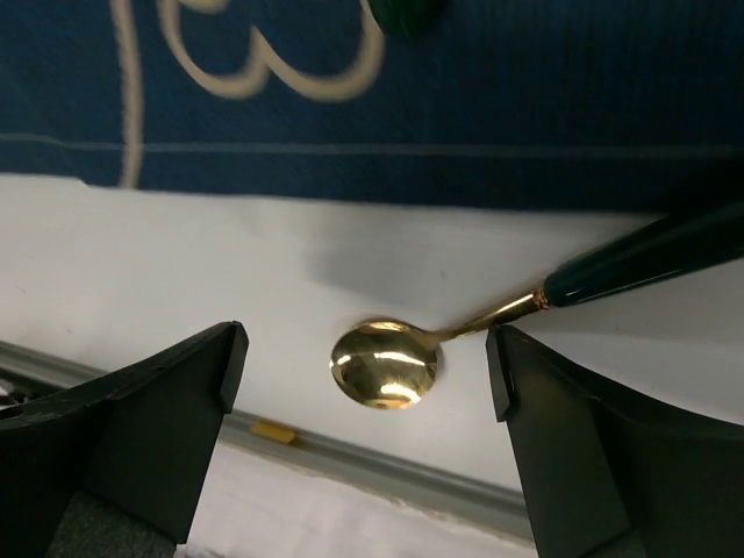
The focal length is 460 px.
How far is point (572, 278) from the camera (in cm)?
12.0
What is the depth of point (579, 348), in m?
0.145
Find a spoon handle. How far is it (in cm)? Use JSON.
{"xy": [680, 244], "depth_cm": 9.9}
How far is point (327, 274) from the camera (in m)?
0.170
